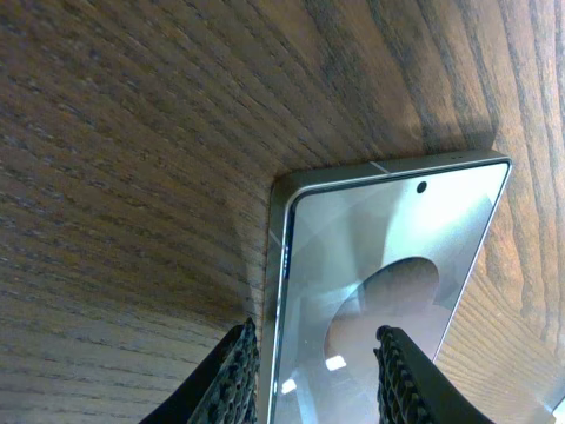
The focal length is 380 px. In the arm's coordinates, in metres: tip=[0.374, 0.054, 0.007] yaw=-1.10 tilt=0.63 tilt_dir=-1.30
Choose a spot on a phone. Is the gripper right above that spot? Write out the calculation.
Phone: at (380, 223)
Where the gripper would land: (306, 323)
Offset right in the picture ≈ 0.022 m
Offset up in the picture ≈ 0.026 m
Picture right, in the arm's axes = (cos(yaw), sin(yaw)) = (cos(-1.10), sin(-1.10)) = (0.454, -0.891)
Picture up, in the arm's axes = (-sin(yaw), cos(yaw)) = (0.891, 0.454)
Move = offset right * picture right + offset up * picture up = 0.022 * (0.454, -0.891) + 0.026 * (0.891, 0.454) = (0.033, -0.008) m
Goal = tip + move = (0.374, 0.054) + (0.033, -0.008) = (0.407, 0.046) m
Distance to move = sqrt(0.033^2 + (-0.008)^2) = 0.034 m
Lined up (within 0.02 m)? 0.034 >= 0.02, so no
